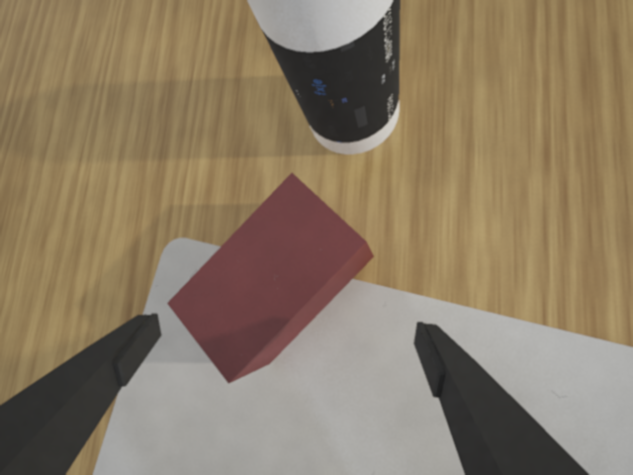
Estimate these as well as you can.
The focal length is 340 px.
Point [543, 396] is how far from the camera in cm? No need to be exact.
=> About 16 cm from the camera.
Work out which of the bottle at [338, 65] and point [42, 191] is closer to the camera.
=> Going with the bottle at [338, 65].
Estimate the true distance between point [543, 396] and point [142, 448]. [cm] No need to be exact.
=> Somewhere around 21 cm.
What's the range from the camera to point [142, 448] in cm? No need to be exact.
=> I'd estimate 20 cm.
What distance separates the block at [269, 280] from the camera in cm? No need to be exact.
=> The camera is 15 cm from the block at [269, 280].
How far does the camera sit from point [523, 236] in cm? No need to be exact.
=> It's 17 cm away.
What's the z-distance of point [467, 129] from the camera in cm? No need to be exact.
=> 19 cm or so.
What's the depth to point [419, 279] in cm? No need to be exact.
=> Depth: 18 cm.
